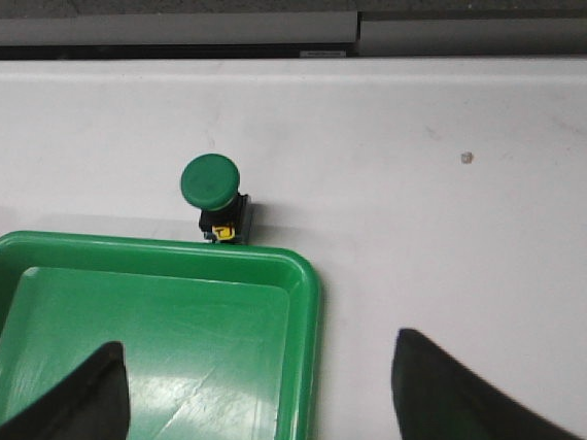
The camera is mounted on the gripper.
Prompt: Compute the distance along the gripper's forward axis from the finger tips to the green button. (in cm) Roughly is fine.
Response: 21

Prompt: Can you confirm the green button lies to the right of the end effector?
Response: no

